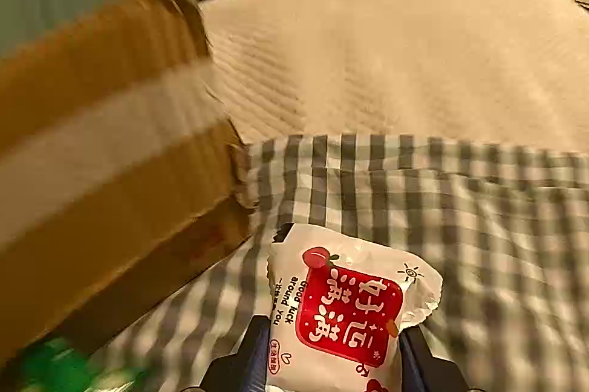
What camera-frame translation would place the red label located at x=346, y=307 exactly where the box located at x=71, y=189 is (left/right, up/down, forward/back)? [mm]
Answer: 104 to the left, 39 up, 2 forward
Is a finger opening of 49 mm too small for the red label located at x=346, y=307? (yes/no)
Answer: no
